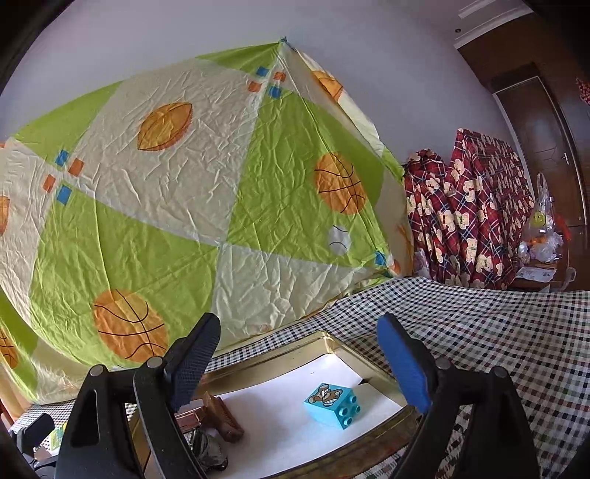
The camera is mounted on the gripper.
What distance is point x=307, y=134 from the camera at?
Approximately 502 millimeters.

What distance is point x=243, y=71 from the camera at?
Approximately 450 millimeters.

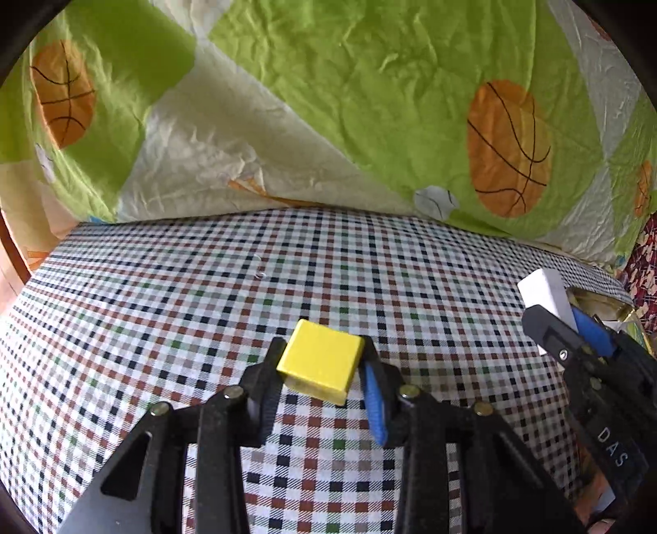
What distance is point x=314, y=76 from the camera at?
Approximately 154 millimeters.

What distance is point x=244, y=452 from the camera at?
Approximately 104 millimeters.

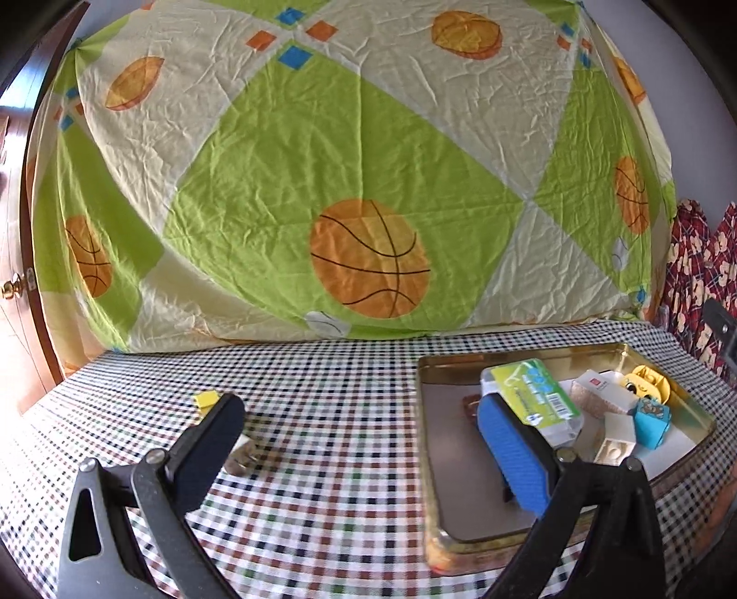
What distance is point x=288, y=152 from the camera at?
Approximately 305 millimeters.

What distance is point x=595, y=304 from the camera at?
Approximately 384 millimeters.

